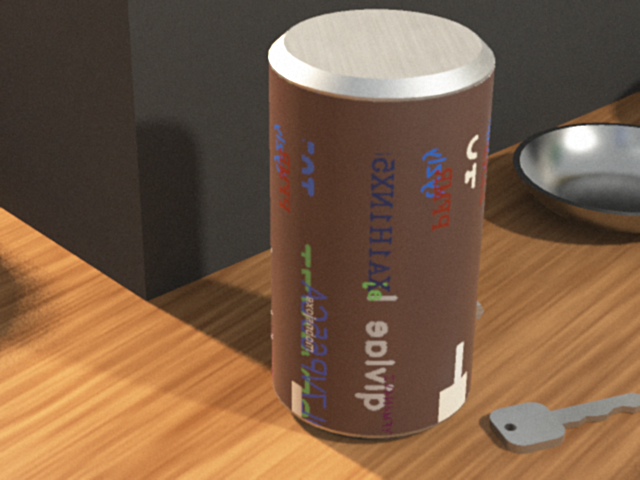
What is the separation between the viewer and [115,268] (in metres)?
0.507

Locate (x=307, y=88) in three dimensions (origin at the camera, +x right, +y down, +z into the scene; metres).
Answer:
(-0.003, -0.042, 0.372)

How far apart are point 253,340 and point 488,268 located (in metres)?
0.103

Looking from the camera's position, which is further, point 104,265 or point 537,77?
point 537,77

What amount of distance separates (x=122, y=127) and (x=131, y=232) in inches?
1.62

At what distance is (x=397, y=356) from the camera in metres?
0.406

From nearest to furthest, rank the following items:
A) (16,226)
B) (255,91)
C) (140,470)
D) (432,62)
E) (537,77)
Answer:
(432,62) → (140,470) → (255,91) → (16,226) → (537,77)

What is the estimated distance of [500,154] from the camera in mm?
615

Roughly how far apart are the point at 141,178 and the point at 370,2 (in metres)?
0.119

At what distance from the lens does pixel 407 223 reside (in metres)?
0.384

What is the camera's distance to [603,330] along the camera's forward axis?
19.02 inches

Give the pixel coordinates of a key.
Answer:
(550, 426)

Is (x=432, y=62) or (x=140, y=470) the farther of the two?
(x=140, y=470)

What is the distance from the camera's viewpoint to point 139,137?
1.533 ft

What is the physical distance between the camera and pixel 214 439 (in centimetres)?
42.5

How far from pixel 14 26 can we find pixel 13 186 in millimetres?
74

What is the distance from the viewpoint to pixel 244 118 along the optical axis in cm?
49.9

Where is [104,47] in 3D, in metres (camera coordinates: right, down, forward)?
(-0.074, -0.066, 0.463)
